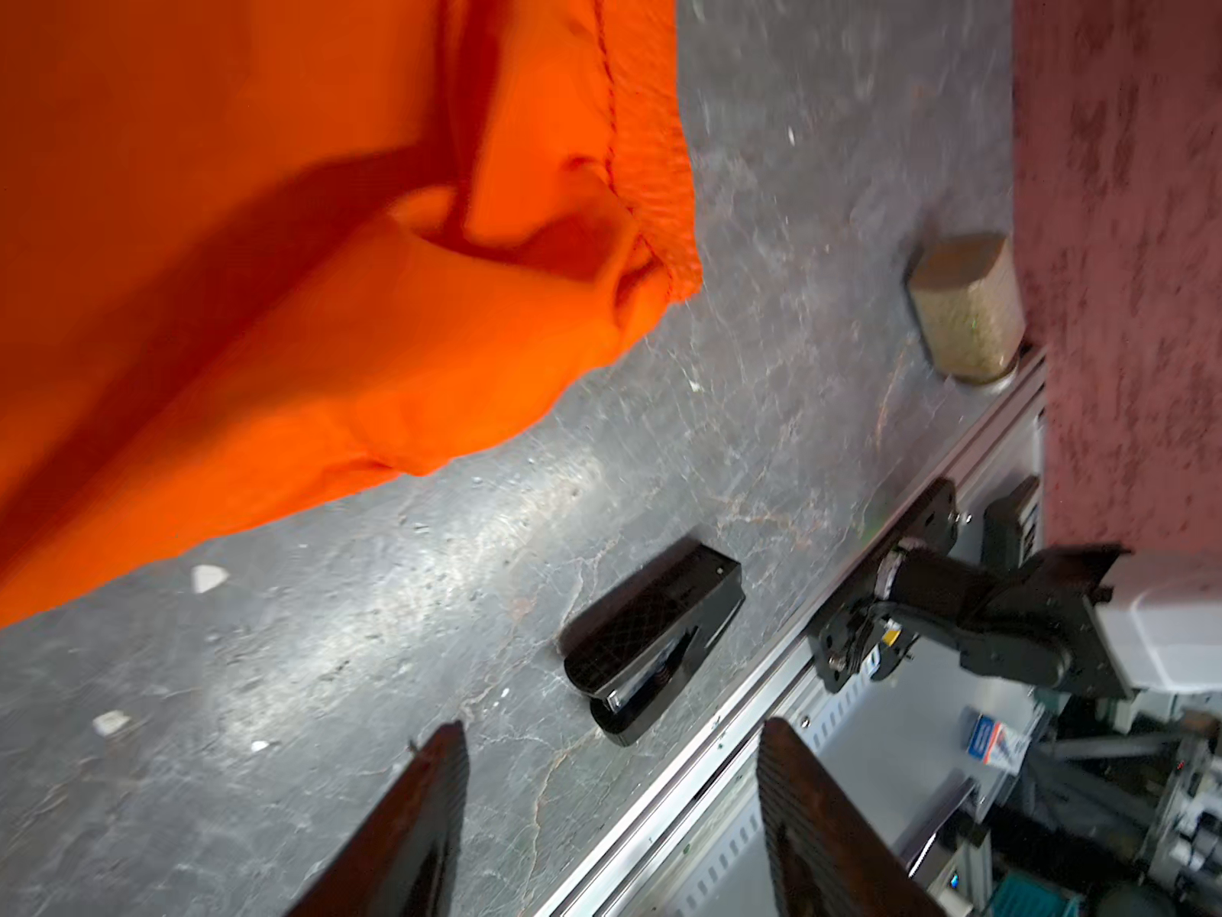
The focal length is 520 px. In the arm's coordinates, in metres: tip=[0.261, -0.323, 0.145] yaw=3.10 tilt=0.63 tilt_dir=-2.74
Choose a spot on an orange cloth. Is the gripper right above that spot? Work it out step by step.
Orange cloth: pixel (269, 243)
Going straight down, the gripper lands at: (416, 529)
Error right in the image ≈ -0.038 m
Error up in the image ≈ 0.097 m
Image right, in the arm's axes = (cos(yaw), sin(yaw)) = (cos(3.10), sin(3.10)) = (-0.999, 0.042)
Image up, in the arm's axes = (-sin(yaw), cos(yaw)) = (-0.042, -0.999)
Move = error right * image right + error up * image up = -0.038 * (-0.999, 0.042) + 0.097 * (-0.042, -0.999) = (0.034, -0.098) m
Goal = tip + move = (0.261, -0.323) + (0.034, -0.098) = (0.295, -0.421) m
Length of the move = sqrt(0.034^2 + (-0.098)^2) = 0.104 m
Lined up (within 0.02 m)? 0.104 >= 0.02, so no
